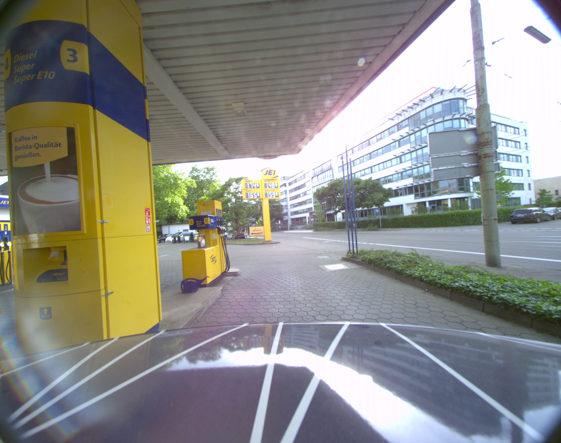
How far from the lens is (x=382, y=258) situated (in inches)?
250

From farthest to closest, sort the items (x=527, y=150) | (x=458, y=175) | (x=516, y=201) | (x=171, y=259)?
(x=527, y=150), (x=516, y=201), (x=171, y=259), (x=458, y=175)

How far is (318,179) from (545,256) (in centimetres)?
5549

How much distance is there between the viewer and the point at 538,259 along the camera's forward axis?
7242 mm

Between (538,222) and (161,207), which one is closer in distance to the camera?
(538,222)

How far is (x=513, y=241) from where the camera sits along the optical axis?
37.2 ft

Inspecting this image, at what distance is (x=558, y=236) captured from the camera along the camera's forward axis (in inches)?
474

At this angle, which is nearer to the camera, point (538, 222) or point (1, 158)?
point (1, 158)

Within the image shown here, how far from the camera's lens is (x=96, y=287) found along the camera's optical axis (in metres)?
1.93

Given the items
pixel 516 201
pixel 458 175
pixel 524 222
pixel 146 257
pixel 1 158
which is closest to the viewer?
pixel 1 158

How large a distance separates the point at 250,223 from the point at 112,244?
82.0 feet

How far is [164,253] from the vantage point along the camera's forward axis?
1669 centimetres

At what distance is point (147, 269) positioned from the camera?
2.62 meters

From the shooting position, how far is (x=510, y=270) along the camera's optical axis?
6.24 metres

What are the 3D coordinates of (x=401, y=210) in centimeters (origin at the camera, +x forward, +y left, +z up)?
(3622, -2197, 240)

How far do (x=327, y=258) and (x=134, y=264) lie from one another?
29.5ft

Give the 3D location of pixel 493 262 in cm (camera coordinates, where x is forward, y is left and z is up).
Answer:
(731, -787, -145)

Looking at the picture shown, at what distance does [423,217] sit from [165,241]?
122ft

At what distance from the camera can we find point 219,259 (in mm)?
5790

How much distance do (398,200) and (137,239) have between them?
143 ft

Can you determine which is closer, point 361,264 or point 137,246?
point 137,246

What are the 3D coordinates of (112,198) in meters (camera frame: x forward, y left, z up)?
(2.18, 1.87, 0.28)

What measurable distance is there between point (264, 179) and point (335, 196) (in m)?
19.6
